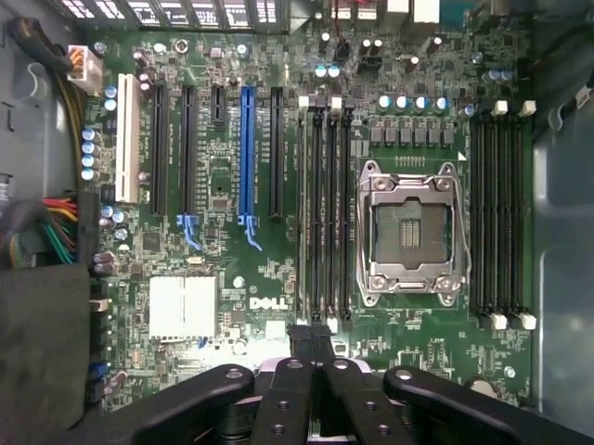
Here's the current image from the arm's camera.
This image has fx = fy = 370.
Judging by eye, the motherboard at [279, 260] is ten inches from the camera.
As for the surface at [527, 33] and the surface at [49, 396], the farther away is the surface at [527, 33].
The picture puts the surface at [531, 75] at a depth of ten inches.
